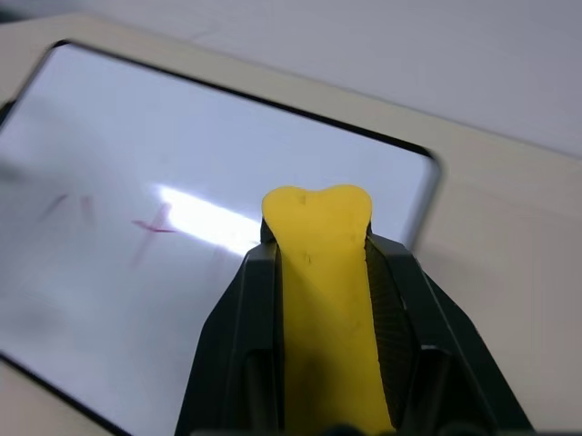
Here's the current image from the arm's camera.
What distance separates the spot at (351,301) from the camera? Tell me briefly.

Looks like 0.090 meters.

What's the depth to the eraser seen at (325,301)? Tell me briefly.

0.090 meters.

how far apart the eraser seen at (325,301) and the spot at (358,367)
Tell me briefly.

roughly 0.017 meters

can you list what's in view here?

there's a whiteboard with some reddish marks, a yellow block-like object, black gripper jaws and a pale surface underneath.

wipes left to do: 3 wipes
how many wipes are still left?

there are 3 wipes left to do.

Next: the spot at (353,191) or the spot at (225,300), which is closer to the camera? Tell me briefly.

The spot at (225,300) is closer.

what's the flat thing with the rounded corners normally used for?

it's normally used for writing or drawing on with dry-erase markers.

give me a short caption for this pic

a black gripper holds a yellow object over a marked whiteboard.

